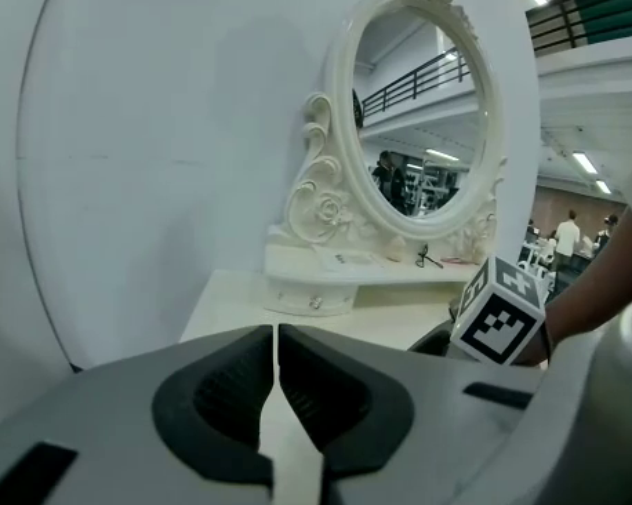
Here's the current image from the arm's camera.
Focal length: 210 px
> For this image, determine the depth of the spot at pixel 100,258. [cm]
Roughly 39.7 cm.
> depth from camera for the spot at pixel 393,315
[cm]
Roughly 45.3 cm.
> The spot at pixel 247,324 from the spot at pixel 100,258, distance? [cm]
Roughly 49.0 cm.
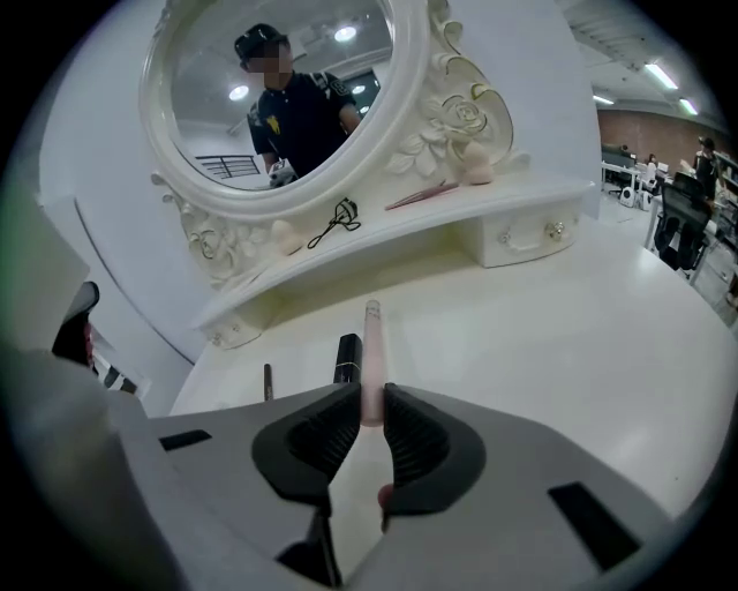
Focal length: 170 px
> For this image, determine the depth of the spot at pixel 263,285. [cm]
Roughly 21.6 cm.
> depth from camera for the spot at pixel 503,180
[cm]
Roughly 18.2 cm.
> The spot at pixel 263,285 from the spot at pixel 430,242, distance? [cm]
Roughly 26.7 cm.
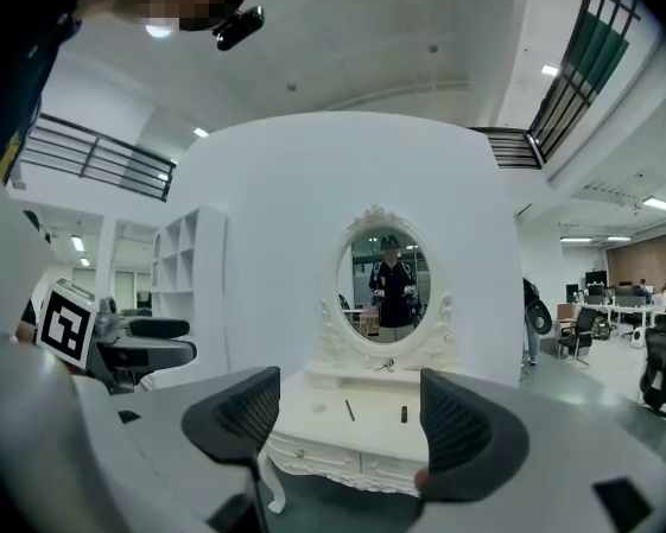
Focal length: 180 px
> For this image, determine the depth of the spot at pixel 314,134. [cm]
Roughly 114.2 cm.
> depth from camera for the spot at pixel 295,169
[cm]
Roughly 116.5 cm.
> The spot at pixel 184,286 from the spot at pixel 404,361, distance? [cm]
Roughly 168.3 cm.
